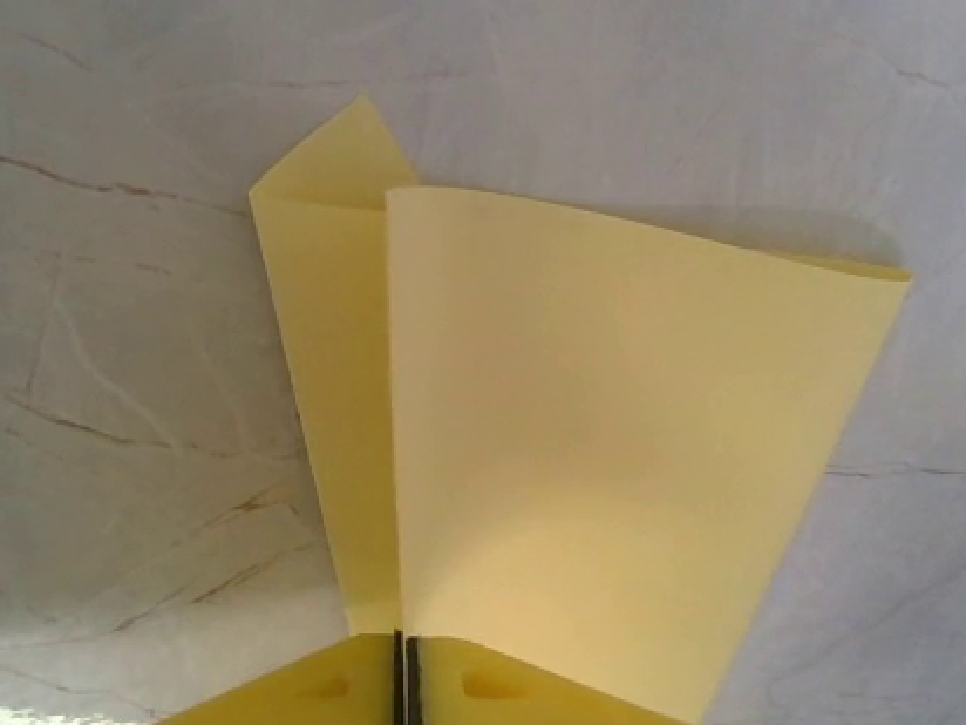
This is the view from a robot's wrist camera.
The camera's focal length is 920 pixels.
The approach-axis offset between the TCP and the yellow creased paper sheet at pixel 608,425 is 2.4 centimetres.
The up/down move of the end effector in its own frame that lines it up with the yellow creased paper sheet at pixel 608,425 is 1.6 centimetres up.
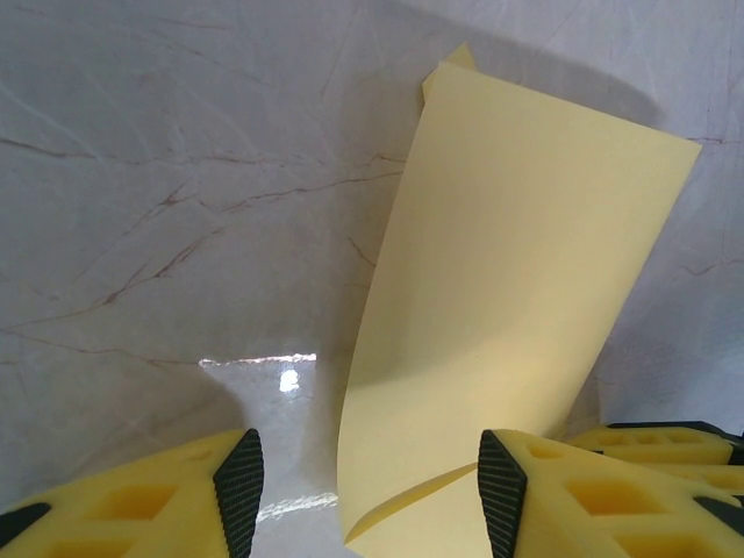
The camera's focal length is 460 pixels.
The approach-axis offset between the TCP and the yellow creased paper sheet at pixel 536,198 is 4.2 centimetres.
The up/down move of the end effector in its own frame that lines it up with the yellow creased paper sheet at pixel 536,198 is 4.1 centimetres up.
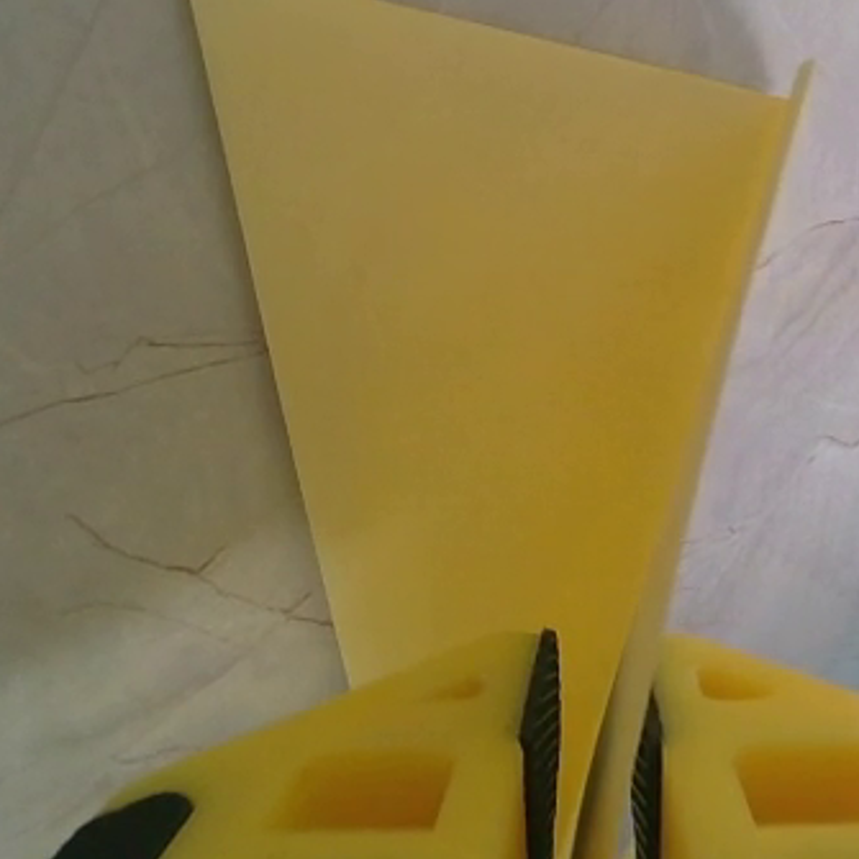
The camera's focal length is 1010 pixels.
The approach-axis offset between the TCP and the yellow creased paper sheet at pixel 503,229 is 3.3 centimetres.
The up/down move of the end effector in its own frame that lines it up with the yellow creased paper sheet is 3.2 centimetres up.
